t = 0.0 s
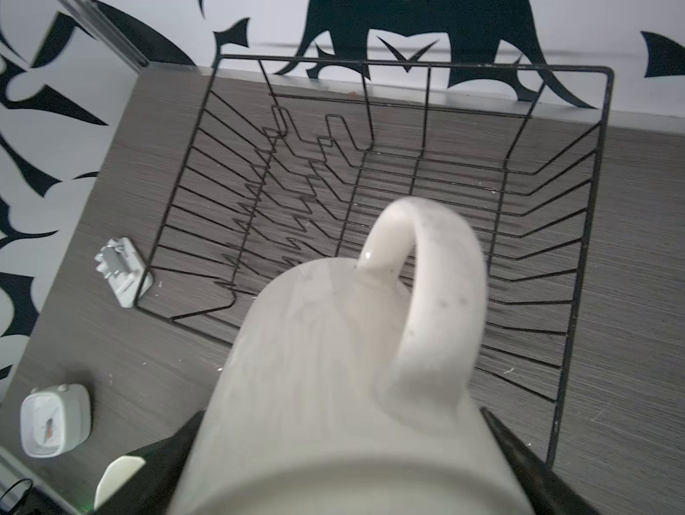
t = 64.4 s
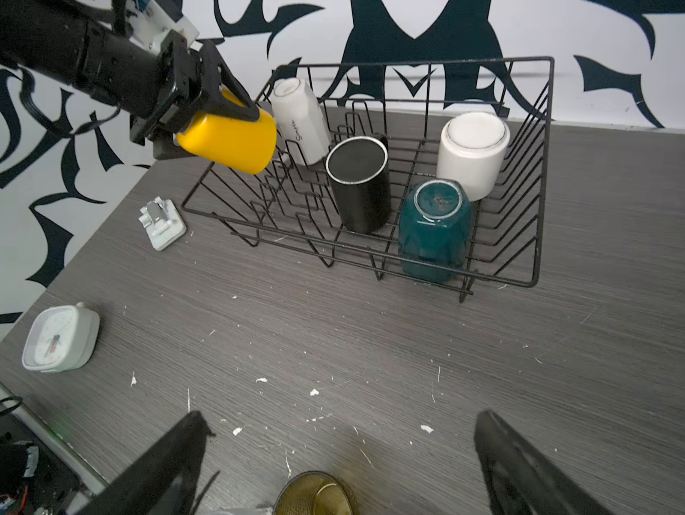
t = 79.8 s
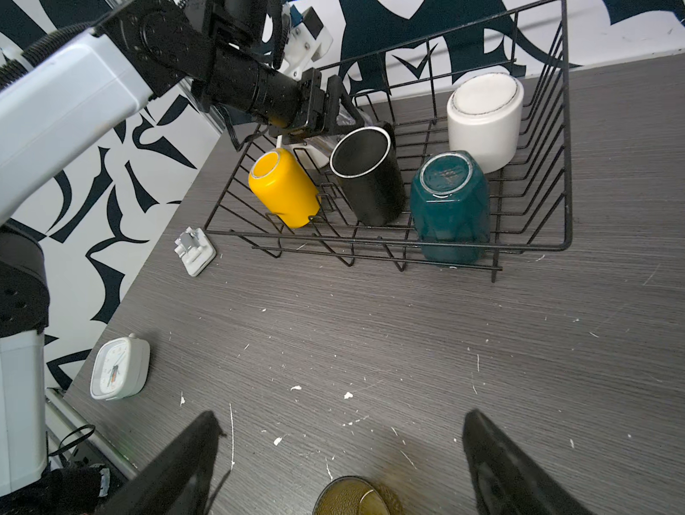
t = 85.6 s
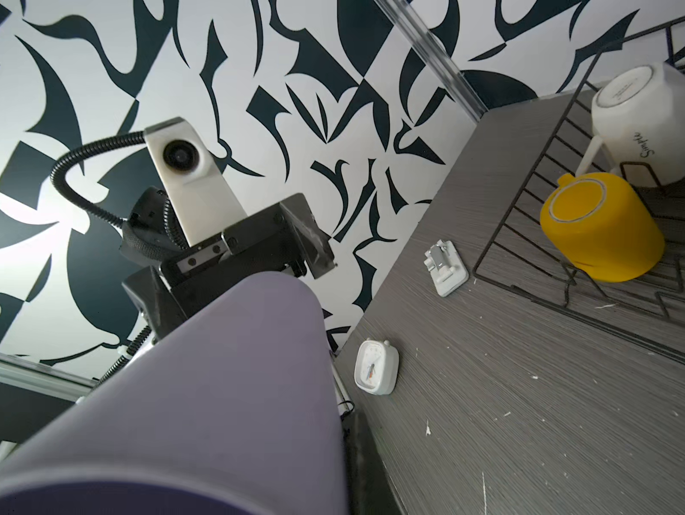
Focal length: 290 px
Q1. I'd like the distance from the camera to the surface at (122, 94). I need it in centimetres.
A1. About 53.3 centimeters

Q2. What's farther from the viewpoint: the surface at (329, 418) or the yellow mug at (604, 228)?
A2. The yellow mug at (604, 228)

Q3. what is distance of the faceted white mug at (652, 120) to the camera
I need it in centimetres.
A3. About 29.0 centimeters

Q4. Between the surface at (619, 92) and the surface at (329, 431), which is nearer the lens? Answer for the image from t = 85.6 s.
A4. The surface at (329, 431)

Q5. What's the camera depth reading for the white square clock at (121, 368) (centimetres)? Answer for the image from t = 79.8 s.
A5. About 48.0 centimeters

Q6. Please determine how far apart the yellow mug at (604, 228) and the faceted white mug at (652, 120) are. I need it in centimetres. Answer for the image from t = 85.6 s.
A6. About 11.5 centimeters

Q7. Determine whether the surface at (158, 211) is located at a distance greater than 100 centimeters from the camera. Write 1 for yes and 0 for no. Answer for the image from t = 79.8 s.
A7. 0

